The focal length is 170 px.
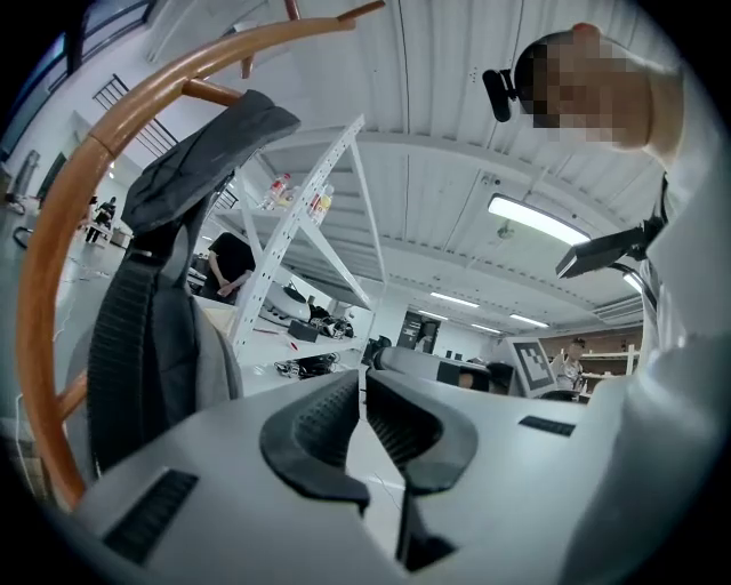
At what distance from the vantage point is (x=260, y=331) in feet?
2.020

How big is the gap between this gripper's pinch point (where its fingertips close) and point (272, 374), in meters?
1.253

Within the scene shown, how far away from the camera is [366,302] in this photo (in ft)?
5.167

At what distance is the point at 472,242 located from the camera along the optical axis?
245.2 centimetres

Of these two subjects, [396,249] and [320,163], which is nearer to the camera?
[320,163]

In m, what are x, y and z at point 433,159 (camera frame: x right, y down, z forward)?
(0.690, -1.307, 1.425)

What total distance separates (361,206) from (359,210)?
5.9 cm

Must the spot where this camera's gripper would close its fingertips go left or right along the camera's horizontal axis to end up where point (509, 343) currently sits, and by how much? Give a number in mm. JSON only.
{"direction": "right", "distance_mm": 145}

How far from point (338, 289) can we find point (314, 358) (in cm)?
63.0

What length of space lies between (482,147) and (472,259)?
7.041 feet

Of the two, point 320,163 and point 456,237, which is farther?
point 456,237

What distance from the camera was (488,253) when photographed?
8.283 ft

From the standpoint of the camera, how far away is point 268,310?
3.134 ft

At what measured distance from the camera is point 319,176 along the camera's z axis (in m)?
0.469

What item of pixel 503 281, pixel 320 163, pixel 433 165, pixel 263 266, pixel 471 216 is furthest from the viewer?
pixel 503 281

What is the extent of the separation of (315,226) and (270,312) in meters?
0.674

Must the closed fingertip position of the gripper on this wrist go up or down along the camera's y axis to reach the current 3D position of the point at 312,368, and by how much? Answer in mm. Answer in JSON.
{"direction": "down", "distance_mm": 590}

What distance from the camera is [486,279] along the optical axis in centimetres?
322.2

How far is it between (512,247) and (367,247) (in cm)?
233.9

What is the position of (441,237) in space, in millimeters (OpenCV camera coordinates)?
(1267, -862, 2651)

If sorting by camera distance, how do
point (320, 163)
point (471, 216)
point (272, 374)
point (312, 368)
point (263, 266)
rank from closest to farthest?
1. point (263, 266)
2. point (320, 163)
3. point (272, 374)
4. point (312, 368)
5. point (471, 216)

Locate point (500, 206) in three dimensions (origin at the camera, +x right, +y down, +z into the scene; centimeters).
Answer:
(123.7, -75.5, 123.8)

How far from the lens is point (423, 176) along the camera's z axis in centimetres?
168.1

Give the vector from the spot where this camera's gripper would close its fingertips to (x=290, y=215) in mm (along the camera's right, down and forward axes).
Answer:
(-205, -249, 307)

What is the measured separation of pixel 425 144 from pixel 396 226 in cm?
168.0

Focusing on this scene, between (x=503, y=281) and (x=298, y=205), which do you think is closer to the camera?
(x=298, y=205)

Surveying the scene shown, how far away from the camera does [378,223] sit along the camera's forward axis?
291.3 cm
